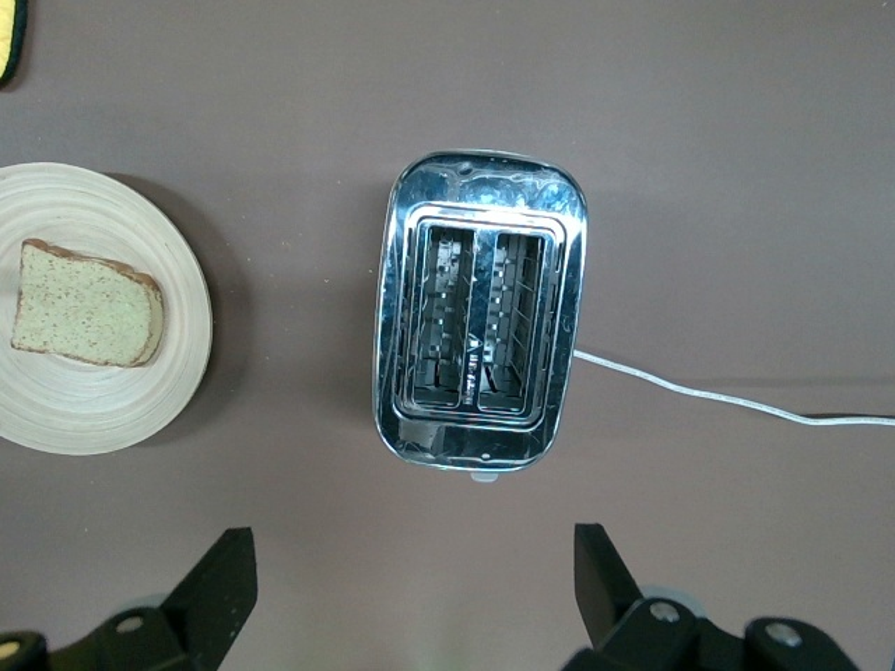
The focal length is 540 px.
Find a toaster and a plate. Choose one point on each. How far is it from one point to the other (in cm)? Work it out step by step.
Toaster: at (478, 329), depth ~ 41.6 cm
Plate: at (84, 406), depth ~ 59.4 cm
Gap in the image plane ~ 43.5 cm
Depth gap = 59.4 - 41.6 = 17.8 cm
Total distance = sqrt(gap in the image plane**2 + depth gap**2) = sqrt(43.5**2 + 17.8**2) = 47.0 cm
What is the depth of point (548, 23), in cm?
53.6
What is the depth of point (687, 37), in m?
0.540
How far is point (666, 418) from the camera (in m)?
0.620
